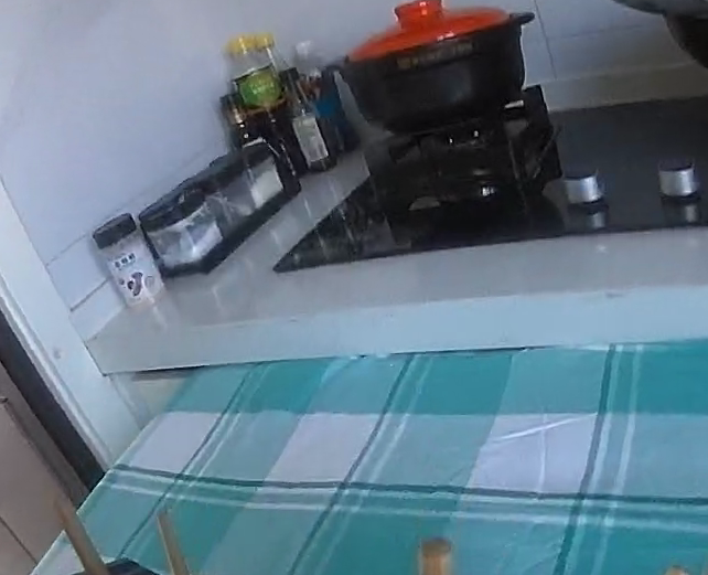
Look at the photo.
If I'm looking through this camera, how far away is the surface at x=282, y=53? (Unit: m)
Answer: 1.101m
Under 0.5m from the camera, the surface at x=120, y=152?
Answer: No
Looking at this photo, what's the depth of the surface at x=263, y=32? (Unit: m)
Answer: 1.119m
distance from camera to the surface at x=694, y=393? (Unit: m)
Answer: 0.416m
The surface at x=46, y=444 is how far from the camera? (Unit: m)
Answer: 0.837m
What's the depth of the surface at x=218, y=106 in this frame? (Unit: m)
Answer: 1.051m
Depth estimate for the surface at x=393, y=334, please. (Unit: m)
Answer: 0.583m
